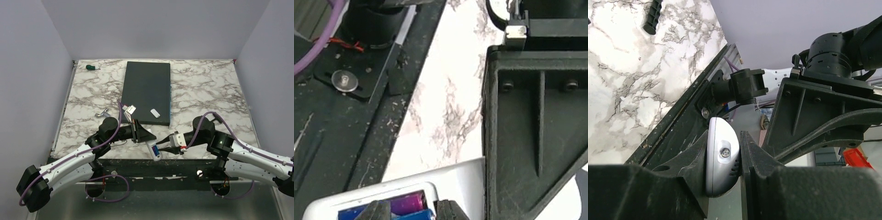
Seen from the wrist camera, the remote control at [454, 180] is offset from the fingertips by 1.9 centimetres right.
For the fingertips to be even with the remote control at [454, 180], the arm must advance 2.8 centimetres.
